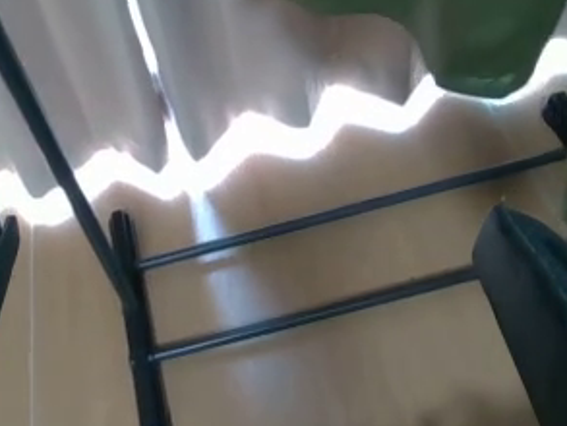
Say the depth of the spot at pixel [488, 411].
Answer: 83.8 centimeters
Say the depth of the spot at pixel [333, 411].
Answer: 84.5 centimeters
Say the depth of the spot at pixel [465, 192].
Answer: 104.2 centimeters
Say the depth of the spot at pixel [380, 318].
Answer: 92.3 centimeters
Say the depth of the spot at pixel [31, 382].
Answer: 90.0 centimeters
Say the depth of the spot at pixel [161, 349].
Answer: 90.2 centimeters
